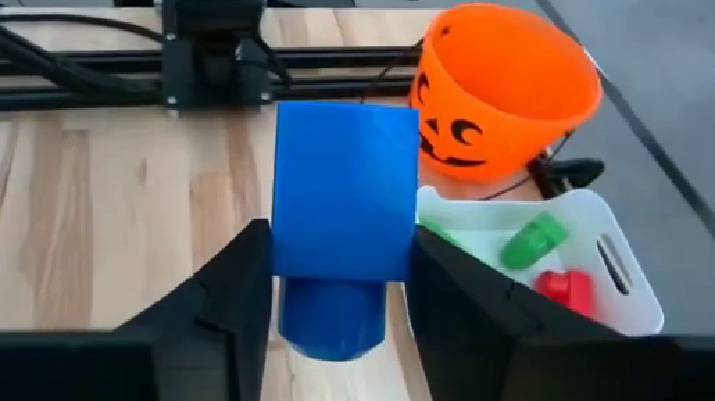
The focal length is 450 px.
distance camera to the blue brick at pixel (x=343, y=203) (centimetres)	9.7
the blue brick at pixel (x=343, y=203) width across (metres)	0.030
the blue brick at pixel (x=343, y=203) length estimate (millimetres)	57
